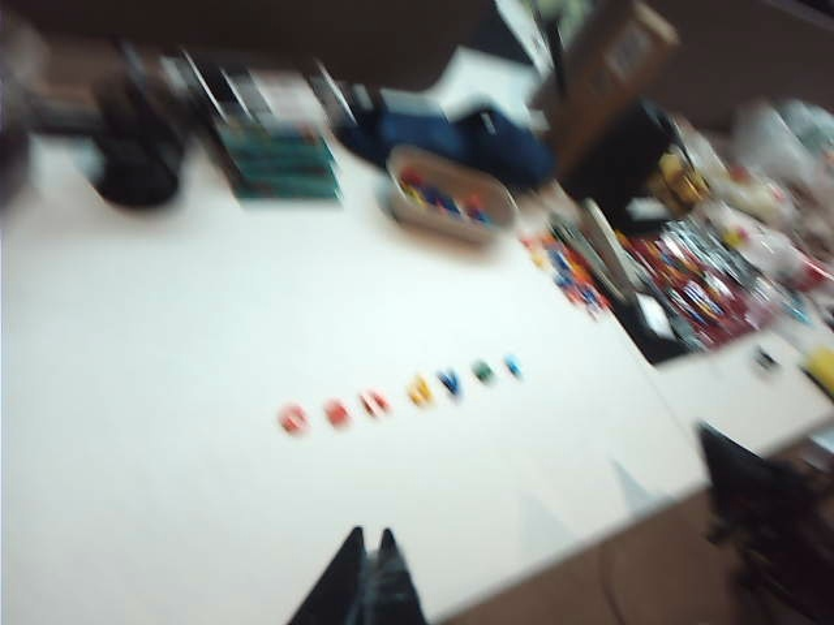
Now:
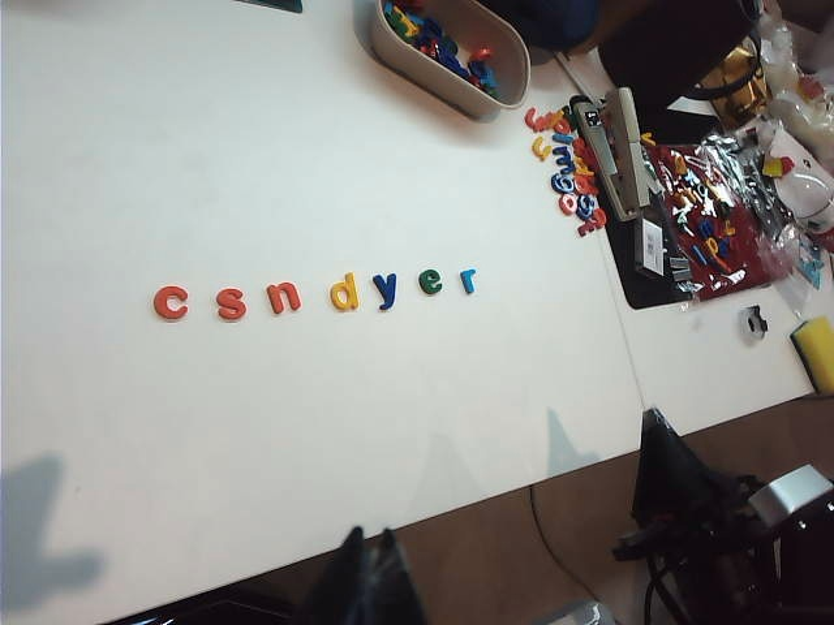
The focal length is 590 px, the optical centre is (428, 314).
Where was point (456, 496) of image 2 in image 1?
[555, 543]
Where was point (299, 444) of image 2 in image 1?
[416, 514]
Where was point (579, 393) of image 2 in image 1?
[632, 443]
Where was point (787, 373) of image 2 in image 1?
[806, 395]
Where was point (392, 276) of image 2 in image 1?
[452, 372]
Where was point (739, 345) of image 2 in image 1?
[757, 380]
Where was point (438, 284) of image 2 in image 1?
[489, 372]
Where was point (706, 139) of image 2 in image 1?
[666, 226]
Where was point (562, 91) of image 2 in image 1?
[541, 215]
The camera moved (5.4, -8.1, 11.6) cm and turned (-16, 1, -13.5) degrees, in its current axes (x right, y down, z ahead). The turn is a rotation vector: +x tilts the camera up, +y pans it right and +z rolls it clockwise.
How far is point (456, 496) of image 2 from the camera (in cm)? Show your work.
In image 1: (555, 543)
Lens distortion: small
With the camera's turn undone = (555, 543) rotated by (16, -1, 13.5) degrees = (502, 389)
Shift in y = 389 - 496 = -107 px
Pixels from centre = 389 - 314 = 75 px
Depth = (focal length · move down - pixels from centre · move ahead) / shift = (590 · (-8.1) - 75 · 11.6) / (-107) = (-4779 - 870) / (-107) = -5649 / (-107) = 52.8 cm
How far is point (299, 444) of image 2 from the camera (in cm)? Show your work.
In image 1: (416, 514)
Lens distortion: small
With the camera's turn undone = (416, 514) rotated by (16, -1, 13.5) degrees = (381, 335)
Shift in y = 335 - 444 = -109 px
Pixels from centre = 335 - 314 = 21 px
Depth = (focal length · move down - pixels from centre · move ahead) / shift = (590 · (-8.1) - 21 · 11.6) / (-109) = (-4779 - 243.6) / (-109) = -5022.6 / (-109) = 46.1 cm
